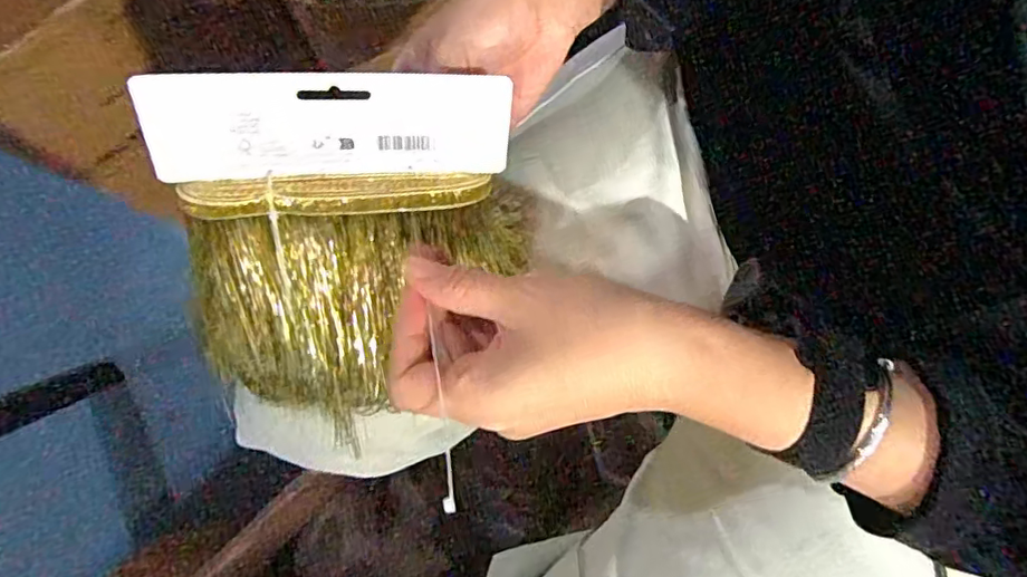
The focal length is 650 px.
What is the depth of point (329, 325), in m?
0.350
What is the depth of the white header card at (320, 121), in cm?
30.5
